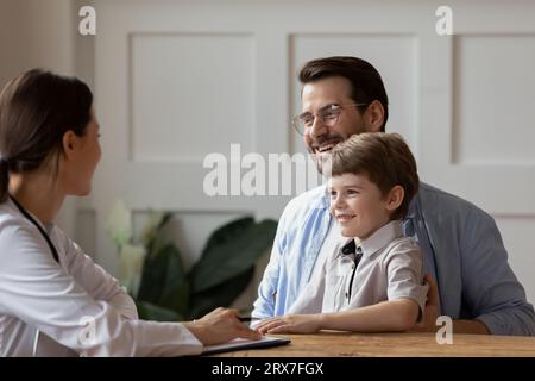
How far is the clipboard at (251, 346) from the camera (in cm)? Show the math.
Edge pixels: (203, 350), (290, 339)
Real size ≈ 15.5 cm
Size in the image = √((290 − 203)² + (350 − 339)²) = 88 px
Focal length ≈ 1590 px
Distance from the camera = focal length × real size / size in the image = 1590 × 15.5 / 88 = 280.1 cm
